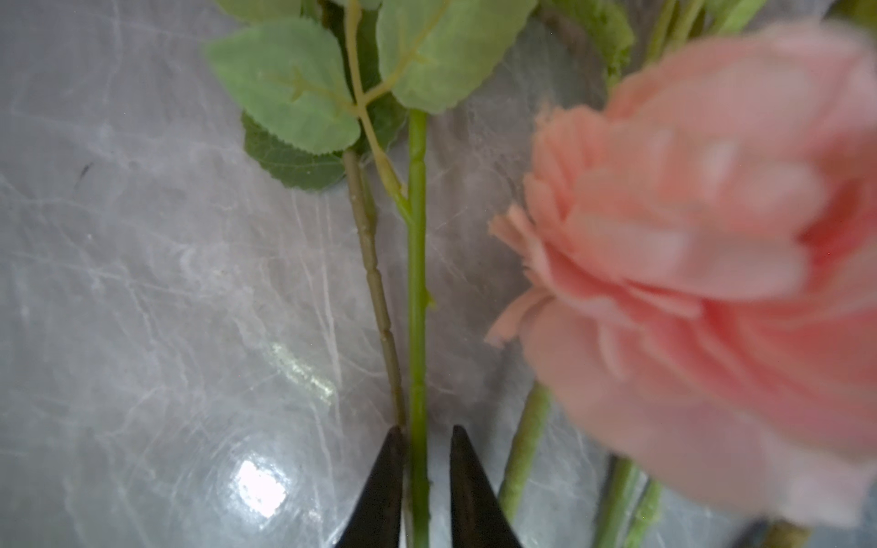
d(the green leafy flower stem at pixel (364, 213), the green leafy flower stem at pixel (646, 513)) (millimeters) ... 132
